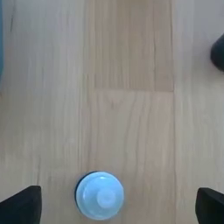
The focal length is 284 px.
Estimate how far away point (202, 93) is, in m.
0.145
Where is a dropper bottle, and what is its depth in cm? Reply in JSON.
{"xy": [98, 197], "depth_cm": 9.4}
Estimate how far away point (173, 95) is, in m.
0.144
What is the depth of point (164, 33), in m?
0.147
